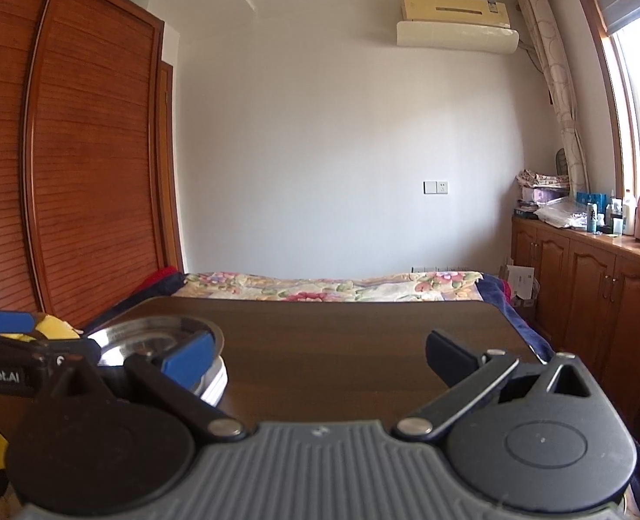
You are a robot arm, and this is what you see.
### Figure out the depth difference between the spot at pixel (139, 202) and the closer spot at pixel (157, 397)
The spot at pixel (139, 202) sits 120 centimeters further back.

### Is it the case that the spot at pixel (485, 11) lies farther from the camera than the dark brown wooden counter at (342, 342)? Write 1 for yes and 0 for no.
1

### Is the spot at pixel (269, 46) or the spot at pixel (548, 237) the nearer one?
The spot at pixel (548, 237), it seems.

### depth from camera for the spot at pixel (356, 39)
The camera is 194 centimeters from the spot at pixel (356, 39).

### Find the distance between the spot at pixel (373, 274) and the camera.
I'd estimate 230 centimeters.

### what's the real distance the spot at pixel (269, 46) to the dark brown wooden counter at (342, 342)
My estimate is 241 centimeters.

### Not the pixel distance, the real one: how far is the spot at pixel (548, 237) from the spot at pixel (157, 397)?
Around 201 centimeters, point to point.

